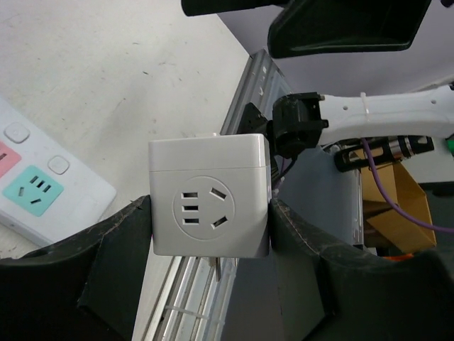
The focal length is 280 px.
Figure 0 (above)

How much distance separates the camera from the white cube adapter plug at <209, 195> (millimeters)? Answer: 133
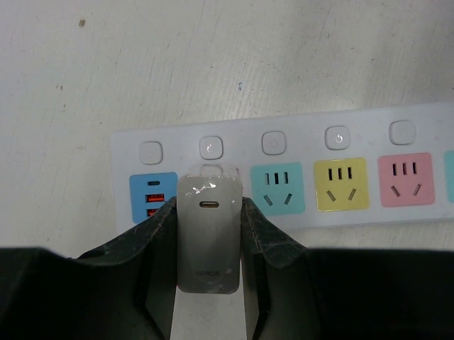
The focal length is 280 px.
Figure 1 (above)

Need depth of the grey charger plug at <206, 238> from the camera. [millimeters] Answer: 124
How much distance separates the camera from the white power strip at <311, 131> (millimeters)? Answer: 185
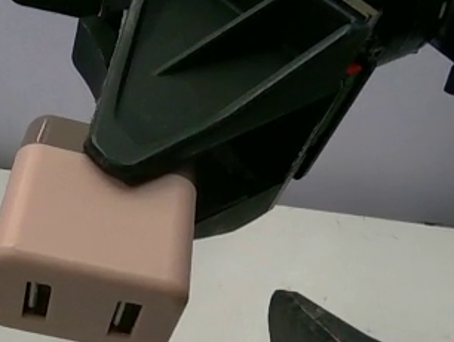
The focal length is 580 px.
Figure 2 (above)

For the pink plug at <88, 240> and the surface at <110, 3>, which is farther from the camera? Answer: surface at <110, 3>
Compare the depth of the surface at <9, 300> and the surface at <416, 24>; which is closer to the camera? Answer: surface at <9, 300>
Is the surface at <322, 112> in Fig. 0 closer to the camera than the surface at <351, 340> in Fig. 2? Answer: no
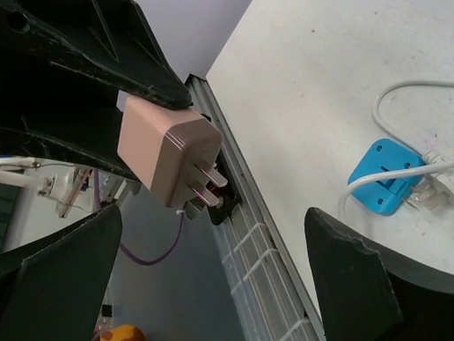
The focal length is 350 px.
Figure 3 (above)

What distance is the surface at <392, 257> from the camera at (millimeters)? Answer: 89
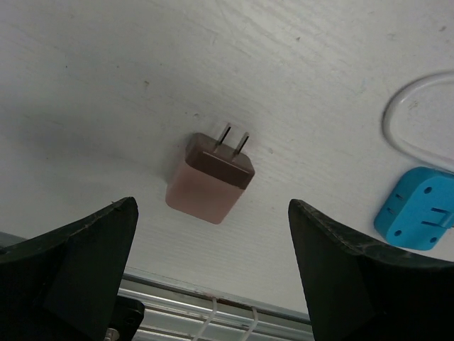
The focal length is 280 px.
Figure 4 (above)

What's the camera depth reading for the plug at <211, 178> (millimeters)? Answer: 162
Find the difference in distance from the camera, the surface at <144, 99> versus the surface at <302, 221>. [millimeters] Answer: 40
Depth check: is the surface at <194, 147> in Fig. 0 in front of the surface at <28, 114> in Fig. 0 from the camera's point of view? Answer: yes
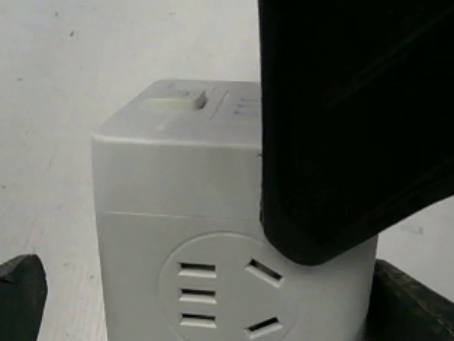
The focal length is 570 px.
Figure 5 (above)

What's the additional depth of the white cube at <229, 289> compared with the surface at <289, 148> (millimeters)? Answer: 24
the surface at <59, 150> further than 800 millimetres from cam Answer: no
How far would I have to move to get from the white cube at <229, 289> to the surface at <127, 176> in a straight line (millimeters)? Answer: 32
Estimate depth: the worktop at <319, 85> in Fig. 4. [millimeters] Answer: 171
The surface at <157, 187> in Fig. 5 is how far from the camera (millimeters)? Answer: 112
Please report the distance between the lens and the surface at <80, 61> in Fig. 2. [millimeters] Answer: 231
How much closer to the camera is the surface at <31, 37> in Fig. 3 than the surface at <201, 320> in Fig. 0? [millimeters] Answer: 209
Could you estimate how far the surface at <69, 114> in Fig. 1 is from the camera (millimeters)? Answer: 228
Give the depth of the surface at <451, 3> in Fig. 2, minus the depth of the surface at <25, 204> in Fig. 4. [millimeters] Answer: 78
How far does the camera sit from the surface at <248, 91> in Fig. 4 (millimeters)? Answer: 168
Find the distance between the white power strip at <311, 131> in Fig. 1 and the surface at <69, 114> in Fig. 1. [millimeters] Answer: 192
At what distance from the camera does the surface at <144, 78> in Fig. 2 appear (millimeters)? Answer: 143
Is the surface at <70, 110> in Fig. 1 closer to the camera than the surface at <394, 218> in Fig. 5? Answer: no
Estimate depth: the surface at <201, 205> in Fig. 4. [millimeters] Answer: 171
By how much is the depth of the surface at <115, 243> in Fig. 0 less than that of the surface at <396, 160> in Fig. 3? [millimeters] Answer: 223
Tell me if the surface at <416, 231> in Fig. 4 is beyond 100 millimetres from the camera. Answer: yes
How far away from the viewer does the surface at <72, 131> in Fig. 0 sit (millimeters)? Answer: 303
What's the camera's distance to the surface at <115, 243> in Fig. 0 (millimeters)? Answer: 93
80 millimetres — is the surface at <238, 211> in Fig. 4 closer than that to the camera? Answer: no
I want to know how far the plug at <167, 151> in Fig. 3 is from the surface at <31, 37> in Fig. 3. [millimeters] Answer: 79
